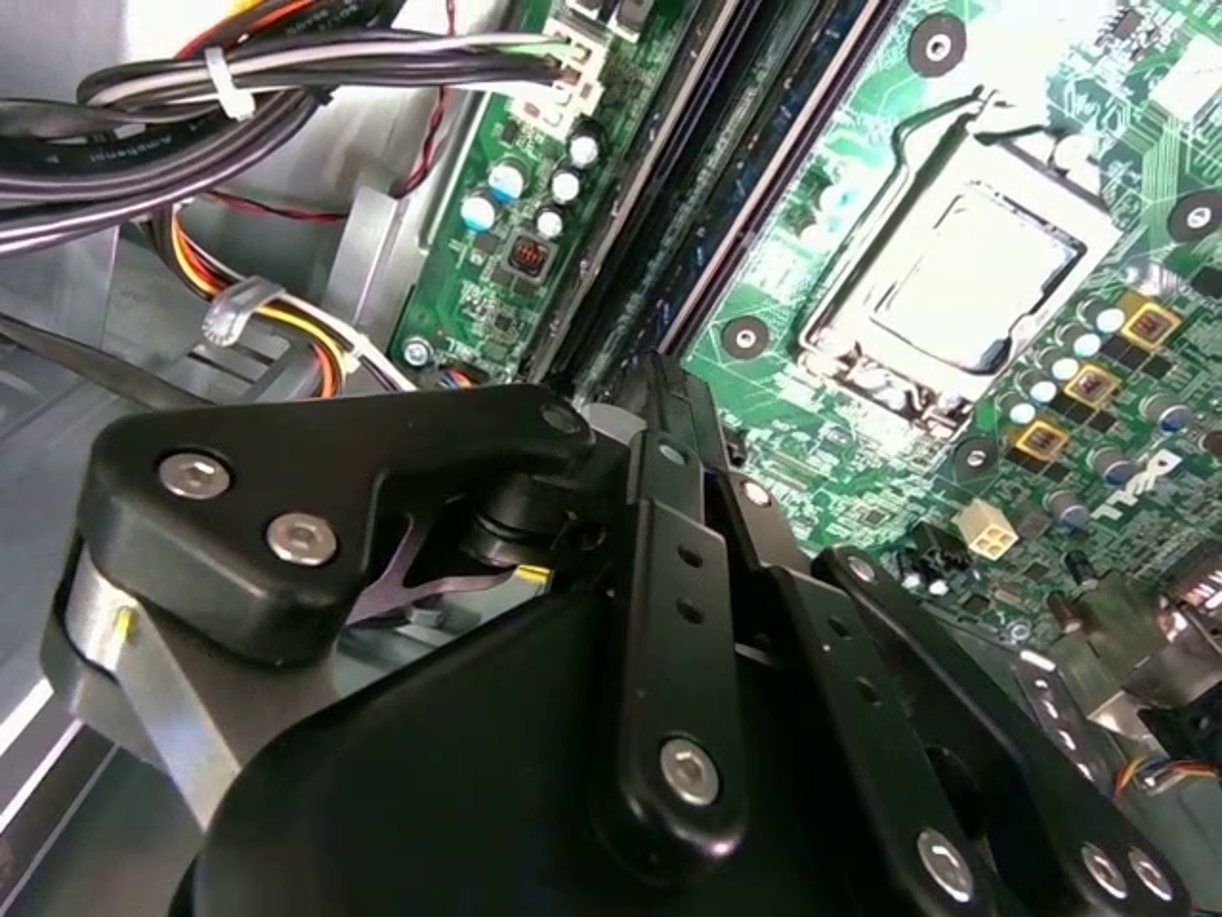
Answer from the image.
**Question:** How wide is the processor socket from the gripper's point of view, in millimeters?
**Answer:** Around 52 millimetres

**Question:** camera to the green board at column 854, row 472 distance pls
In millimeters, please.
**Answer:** Around 214 millimetres

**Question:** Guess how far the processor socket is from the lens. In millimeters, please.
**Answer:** Around 173 millimetres

